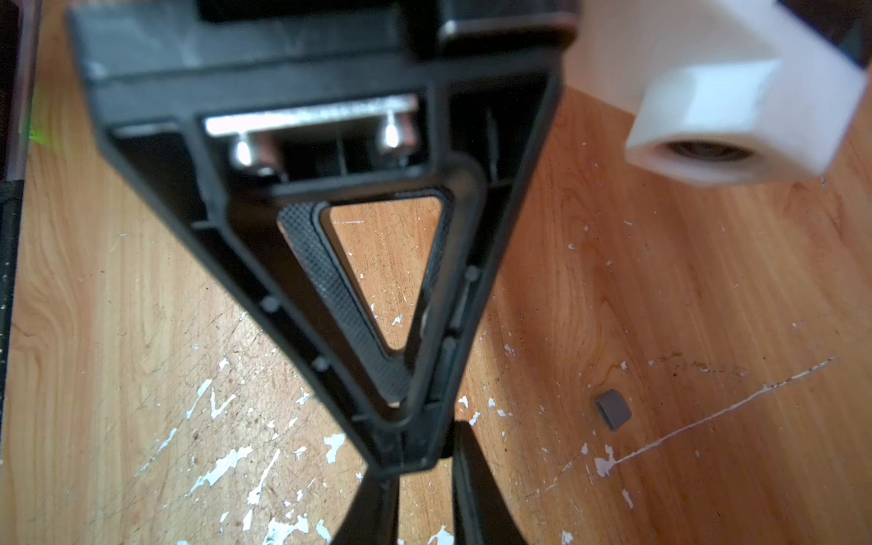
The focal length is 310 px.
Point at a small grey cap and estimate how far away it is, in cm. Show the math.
Location: (611, 408)
Opposite edges: (603, 393), (622, 424)
Apparent span = √((622 − 603)² + (424 − 393)²) = 36 px
Actual span ≈ 2.2 cm
Depth = focal length × actual span / apparent span = 310 × 2.2 / 36 = 18.9 cm
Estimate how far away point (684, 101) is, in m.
0.067
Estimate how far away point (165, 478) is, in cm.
17.7
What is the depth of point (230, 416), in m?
0.185
